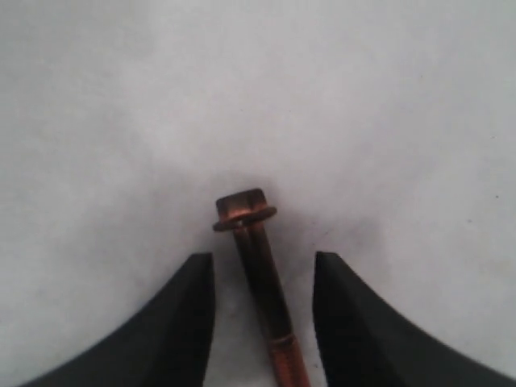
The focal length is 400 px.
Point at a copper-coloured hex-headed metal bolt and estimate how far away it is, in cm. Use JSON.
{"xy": [244, 210], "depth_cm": 11.3}
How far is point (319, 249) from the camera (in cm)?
13.2
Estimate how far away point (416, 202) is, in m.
0.144
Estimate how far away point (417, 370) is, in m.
0.062
